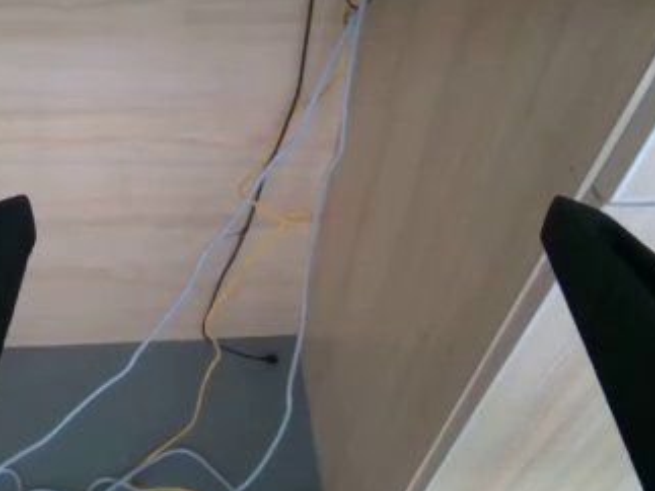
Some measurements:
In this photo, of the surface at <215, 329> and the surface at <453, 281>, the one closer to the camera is the surface at <453, 281>.
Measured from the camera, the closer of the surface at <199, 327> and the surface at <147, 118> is the surface at <147, 118>.
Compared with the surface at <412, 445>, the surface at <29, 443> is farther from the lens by 32.9 centimeters.
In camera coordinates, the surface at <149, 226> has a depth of 93.8 centimeters.
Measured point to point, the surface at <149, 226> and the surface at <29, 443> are 39.3 centimeters apart.
